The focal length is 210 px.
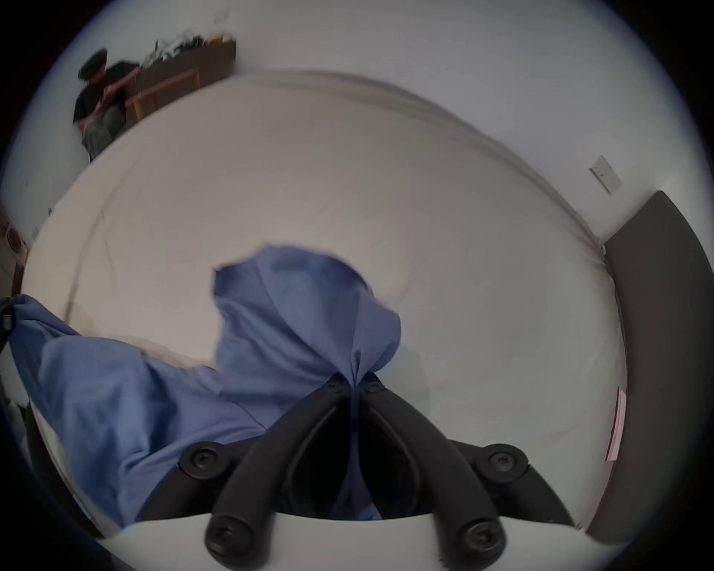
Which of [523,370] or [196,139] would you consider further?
[196,139]

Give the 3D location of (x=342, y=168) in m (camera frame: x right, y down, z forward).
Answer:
(-0.021, -0.172, 0.278)

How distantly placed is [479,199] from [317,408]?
395mm

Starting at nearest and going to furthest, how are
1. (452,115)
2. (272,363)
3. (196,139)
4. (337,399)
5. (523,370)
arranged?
1. (337,399)
2. (272,363)
3. (523,370)
4. (196,139)
5. (452,115)

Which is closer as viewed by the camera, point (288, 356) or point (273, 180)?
point (288, 356)

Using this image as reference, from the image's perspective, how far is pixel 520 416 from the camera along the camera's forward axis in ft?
0.53

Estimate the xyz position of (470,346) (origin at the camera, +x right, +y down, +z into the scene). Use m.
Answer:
(0.117, 0.062, 0.191)

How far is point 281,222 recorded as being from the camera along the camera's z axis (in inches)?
8.51

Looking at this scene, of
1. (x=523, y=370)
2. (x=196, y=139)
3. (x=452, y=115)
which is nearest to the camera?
(x=523, y=370)

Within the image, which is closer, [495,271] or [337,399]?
[337,399]

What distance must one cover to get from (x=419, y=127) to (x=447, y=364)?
0.55 m

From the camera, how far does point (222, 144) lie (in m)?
0.28

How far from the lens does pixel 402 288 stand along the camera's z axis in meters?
0.21

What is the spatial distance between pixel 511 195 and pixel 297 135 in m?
0.47

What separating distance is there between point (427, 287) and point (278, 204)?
19.3 cm

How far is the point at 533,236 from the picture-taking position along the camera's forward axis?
1.034ft

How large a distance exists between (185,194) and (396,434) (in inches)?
13.66

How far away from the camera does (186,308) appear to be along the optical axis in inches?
6.17

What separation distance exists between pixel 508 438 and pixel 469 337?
13.1 centimetres

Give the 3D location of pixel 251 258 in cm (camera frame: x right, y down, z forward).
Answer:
(-10.3, -2.7, 18.8)

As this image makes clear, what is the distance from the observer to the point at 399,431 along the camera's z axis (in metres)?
0.06

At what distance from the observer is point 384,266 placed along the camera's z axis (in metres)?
0.21

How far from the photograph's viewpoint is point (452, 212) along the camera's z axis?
0.28 meters
